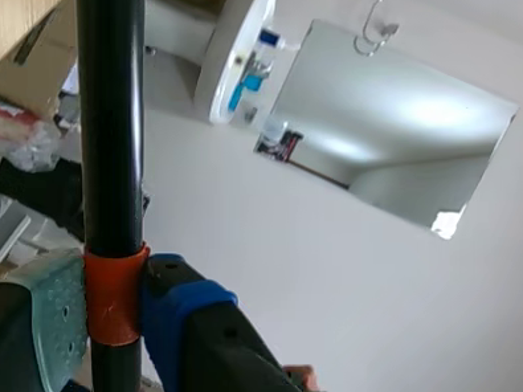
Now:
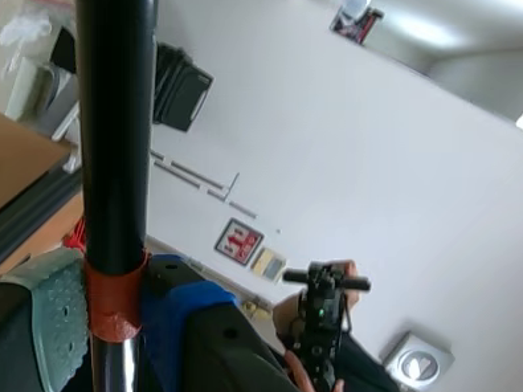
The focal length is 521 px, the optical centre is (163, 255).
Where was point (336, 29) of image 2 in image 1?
[261, 150]
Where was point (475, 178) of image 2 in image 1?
[402, 278]
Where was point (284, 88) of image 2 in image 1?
[217, 204]
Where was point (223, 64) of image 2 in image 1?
[158, 185]
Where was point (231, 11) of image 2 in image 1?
[162, 138]
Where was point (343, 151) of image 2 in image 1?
[278, 260]
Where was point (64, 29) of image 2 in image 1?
[4, 158]
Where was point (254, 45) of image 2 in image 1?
[186, 168]
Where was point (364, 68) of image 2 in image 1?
[288, 184]
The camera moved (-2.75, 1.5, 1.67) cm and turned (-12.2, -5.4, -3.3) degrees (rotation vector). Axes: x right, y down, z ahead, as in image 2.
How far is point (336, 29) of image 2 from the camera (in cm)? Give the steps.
Match in image 1: (261, 150)
Lens distortion: small
Without the rotation = (261, 150) rotated by (12.2, 5.4, 3.3) degrees = (332, 31)
Parallax in x = 332 − 336 = -4 px, too small to triangulate
Estimated depth ≈ 207.0 cm
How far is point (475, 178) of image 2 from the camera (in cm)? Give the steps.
Match in image 1: (402, 278)
Lens distortion: too large to triangulate
Estimated depth ≈ 206.2 cm
